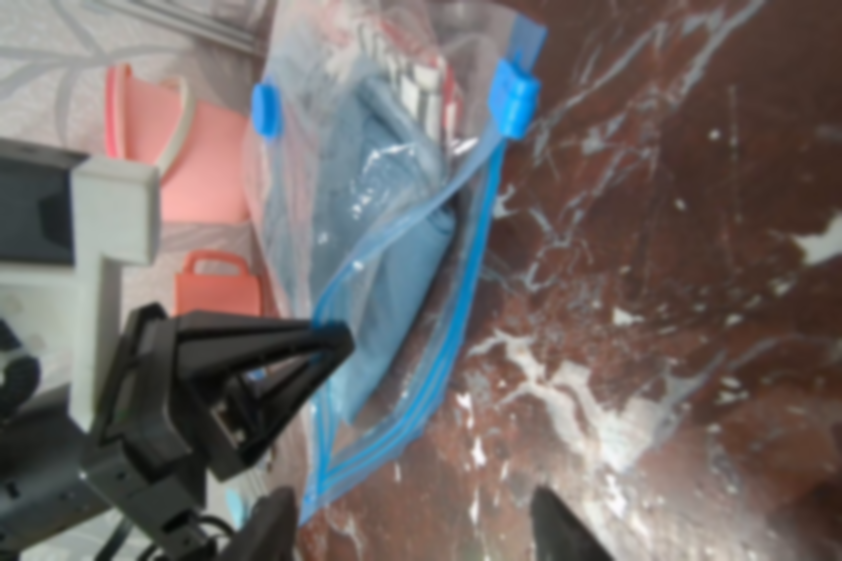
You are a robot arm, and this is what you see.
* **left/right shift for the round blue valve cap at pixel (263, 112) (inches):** 4.5 left
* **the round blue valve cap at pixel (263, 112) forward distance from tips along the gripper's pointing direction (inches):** 9.6
